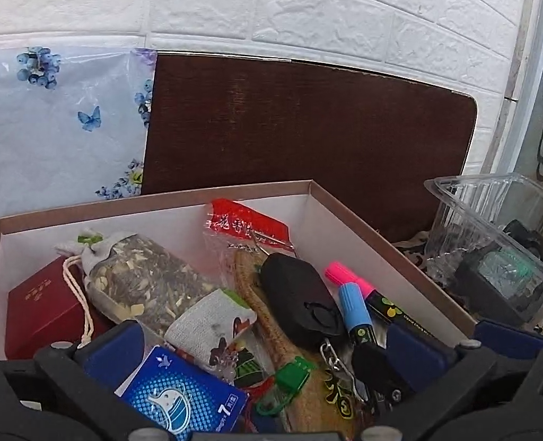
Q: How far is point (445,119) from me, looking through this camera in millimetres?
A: roughly 500 mm
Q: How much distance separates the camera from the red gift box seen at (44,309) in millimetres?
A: roughly 221 mm
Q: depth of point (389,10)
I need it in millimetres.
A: roughly 418 mm
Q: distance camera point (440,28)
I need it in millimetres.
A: roughly 482 mm
